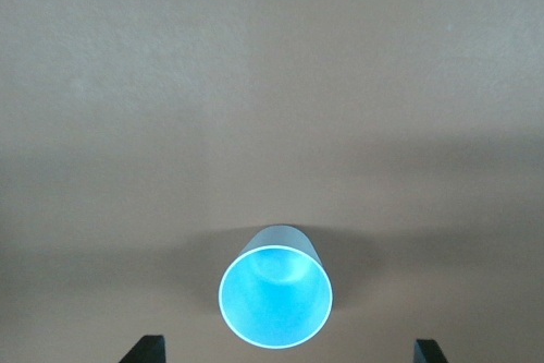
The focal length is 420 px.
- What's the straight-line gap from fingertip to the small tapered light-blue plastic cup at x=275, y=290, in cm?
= 19.8
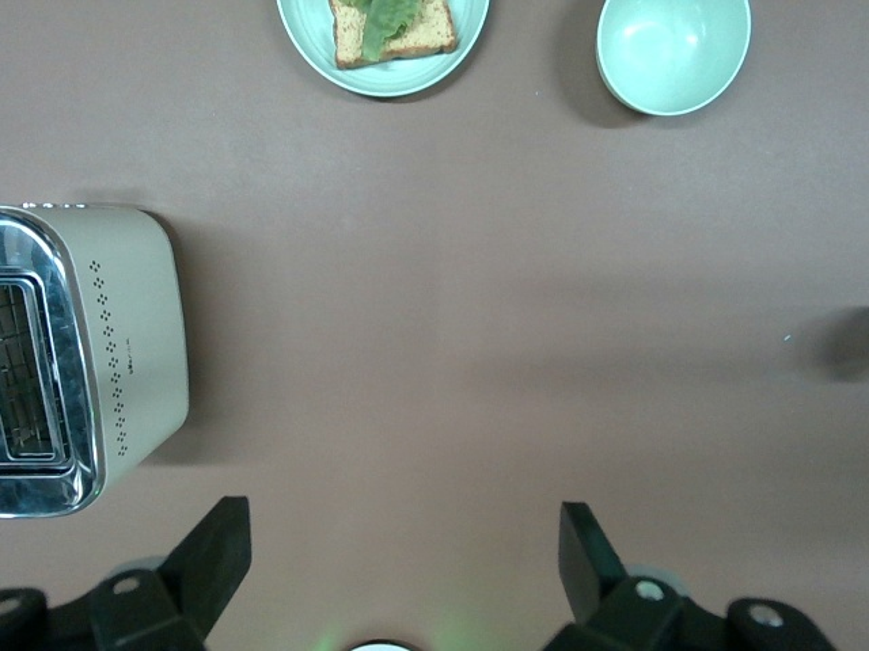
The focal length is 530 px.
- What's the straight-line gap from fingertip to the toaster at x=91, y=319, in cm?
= 36.1
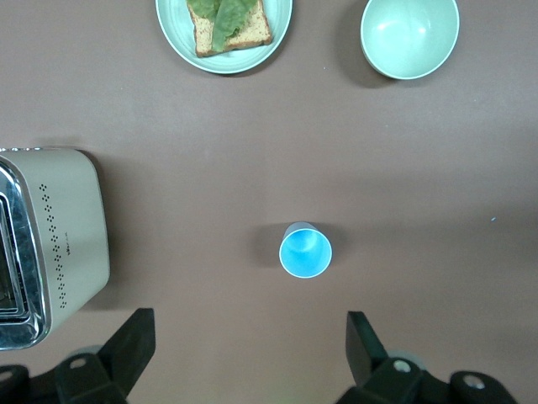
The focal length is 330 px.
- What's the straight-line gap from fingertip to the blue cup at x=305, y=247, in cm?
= 41.2
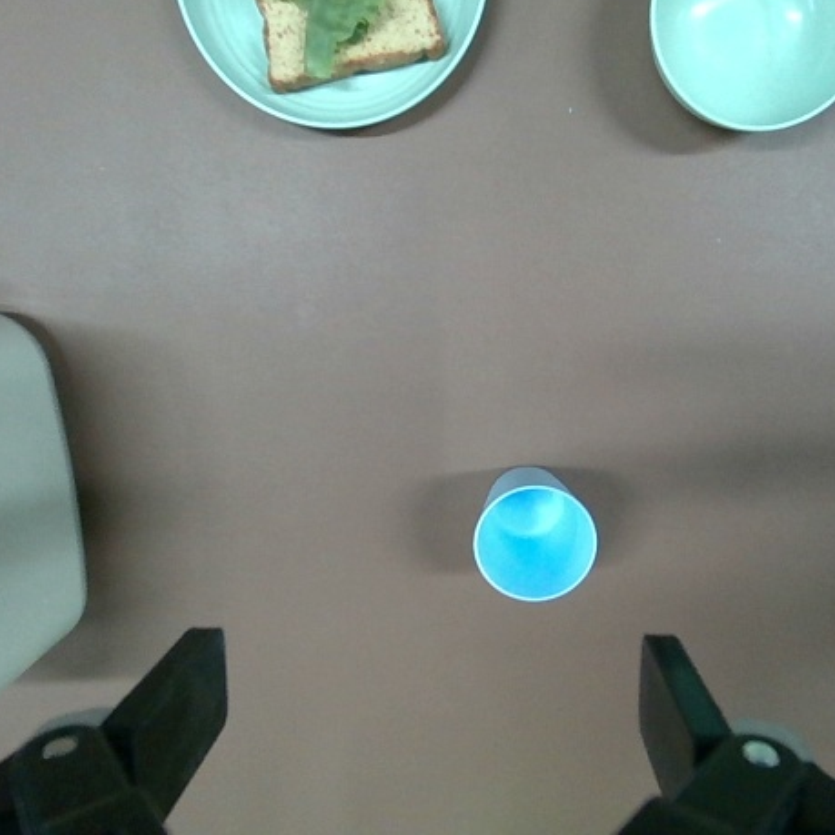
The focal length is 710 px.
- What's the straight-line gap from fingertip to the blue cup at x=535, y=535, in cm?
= 36.1
